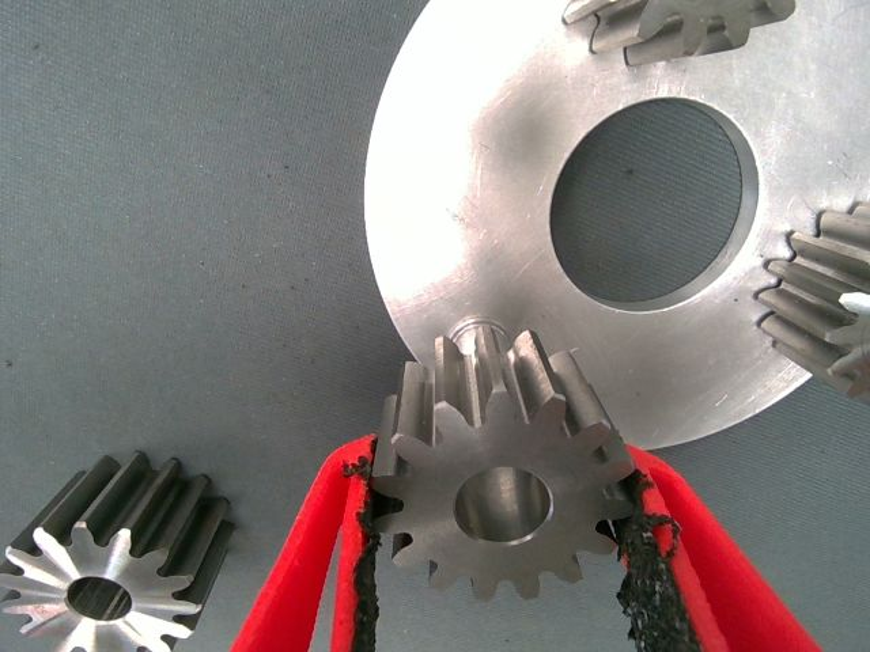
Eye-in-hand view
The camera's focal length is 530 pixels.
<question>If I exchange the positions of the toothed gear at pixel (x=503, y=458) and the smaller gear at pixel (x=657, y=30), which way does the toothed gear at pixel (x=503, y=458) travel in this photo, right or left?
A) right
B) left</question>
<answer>A) right</answer>
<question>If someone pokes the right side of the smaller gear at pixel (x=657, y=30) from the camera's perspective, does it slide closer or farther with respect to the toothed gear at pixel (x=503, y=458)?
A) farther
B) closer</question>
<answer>B) closer</answer>
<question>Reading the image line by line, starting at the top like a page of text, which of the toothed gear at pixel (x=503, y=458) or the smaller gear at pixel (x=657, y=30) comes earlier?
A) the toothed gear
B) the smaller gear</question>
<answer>B) the smaller gear</answer>
